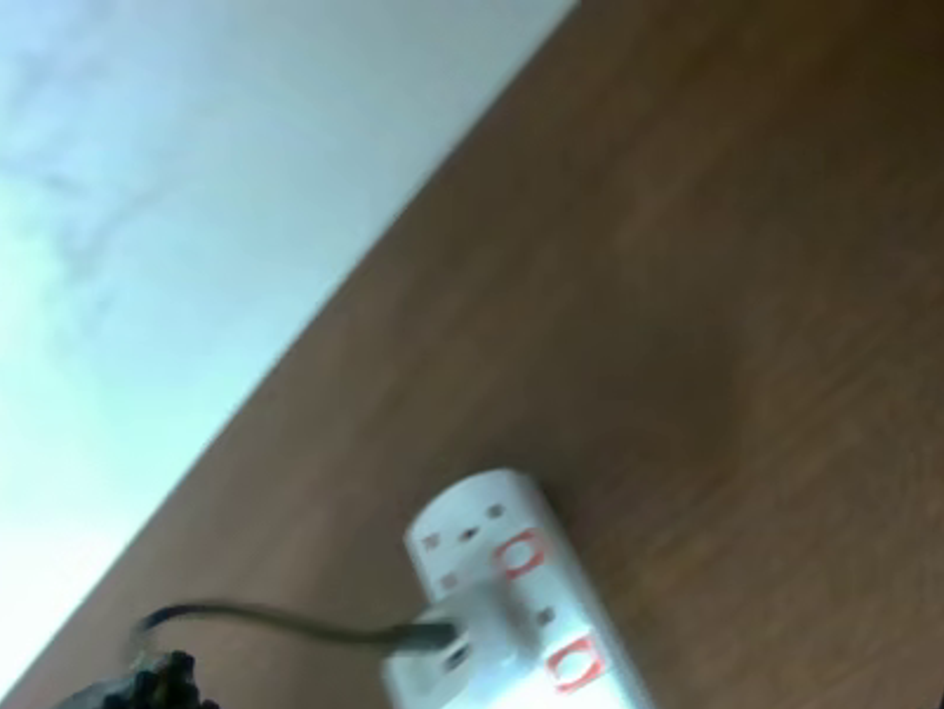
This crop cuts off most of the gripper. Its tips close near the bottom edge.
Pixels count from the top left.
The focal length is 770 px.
The gripper's remaining advance to be level with the plug @ (x=448, y=681) is 17 cm.
Relative to the end effector, the plug @ (x=448, y=681) falls on the left.
